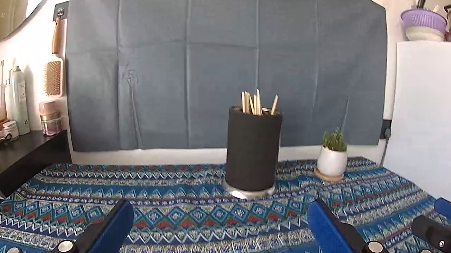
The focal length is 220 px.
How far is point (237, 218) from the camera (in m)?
0.34
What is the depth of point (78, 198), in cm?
35.2
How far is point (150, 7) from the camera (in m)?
0.51
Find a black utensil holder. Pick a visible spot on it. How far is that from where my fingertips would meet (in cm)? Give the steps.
Where the fingertips would meet: at (218, 197), depth ≈ 13.1 cm
Black utensil holder: at (252, 150), depth ≈ 39.1 cm
Ahead = object depth - fingertip depth = 39.1 - 13.1 = 26.0 cm
Right of the fingertips ≈ 6.1 cm
Down from the fingertips ≈ -1.8 cm
Distance = sqrt(ahead^2 + right^2 + down^2) = sqrt(26.0^2 + 6.1^2 + (-1.8)^2) = 26.8 cm
